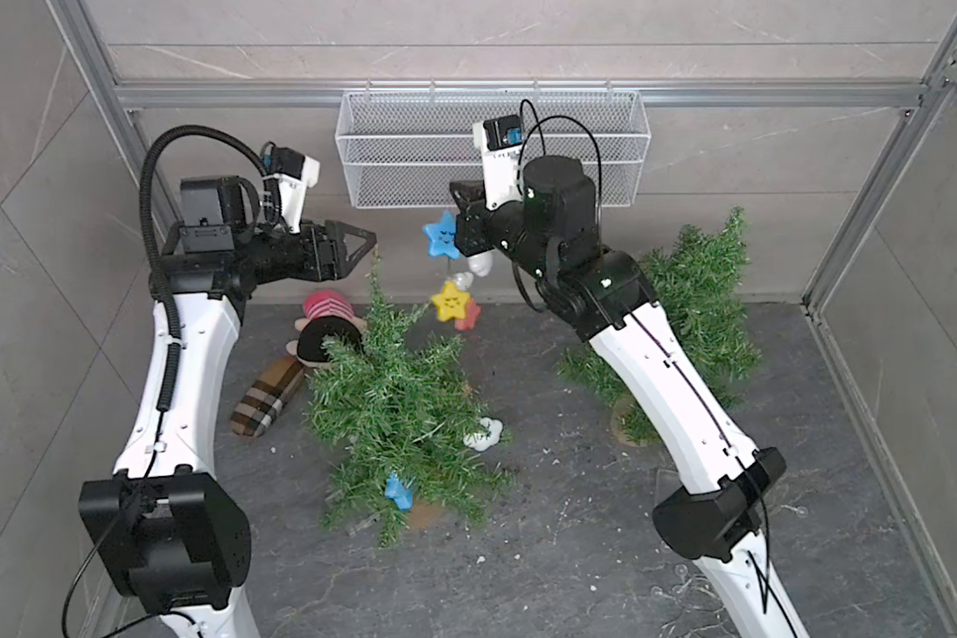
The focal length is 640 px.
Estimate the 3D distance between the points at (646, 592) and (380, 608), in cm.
36.5
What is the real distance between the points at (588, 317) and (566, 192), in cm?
11.6
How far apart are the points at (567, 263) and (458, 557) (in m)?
0.491
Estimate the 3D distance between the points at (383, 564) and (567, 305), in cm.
51.4
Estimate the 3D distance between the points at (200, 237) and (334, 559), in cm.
49.8
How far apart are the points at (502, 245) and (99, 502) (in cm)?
43.2
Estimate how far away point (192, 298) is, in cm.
57.8
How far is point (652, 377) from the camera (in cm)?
59.2
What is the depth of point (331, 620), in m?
0.856
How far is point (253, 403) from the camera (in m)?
1.036
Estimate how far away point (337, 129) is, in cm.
86.8
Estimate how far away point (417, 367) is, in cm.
74.0
